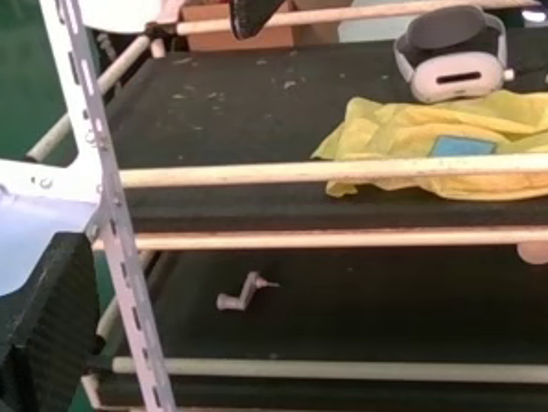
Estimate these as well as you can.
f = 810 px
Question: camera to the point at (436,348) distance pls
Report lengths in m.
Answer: roughly 1.38 metres

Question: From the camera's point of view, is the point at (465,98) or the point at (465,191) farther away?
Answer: the point at (465,98)

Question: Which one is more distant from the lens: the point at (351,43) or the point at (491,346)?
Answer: the point at (351,43)

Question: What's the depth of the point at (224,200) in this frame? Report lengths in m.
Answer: roughly 1.23 metres

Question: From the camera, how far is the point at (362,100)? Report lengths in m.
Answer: roughly 1.35 metres

